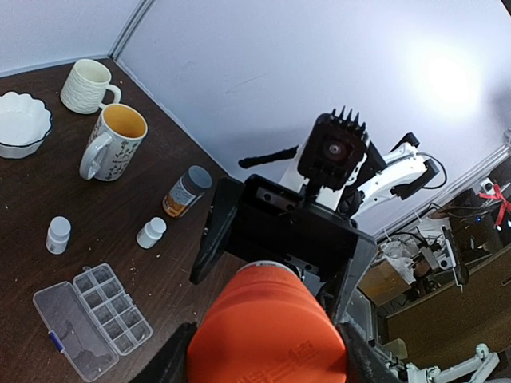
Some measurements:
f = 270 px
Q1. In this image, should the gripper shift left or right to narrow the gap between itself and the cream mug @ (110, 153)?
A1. left

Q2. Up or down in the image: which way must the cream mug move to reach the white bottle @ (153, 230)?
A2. down

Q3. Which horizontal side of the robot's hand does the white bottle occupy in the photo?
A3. left

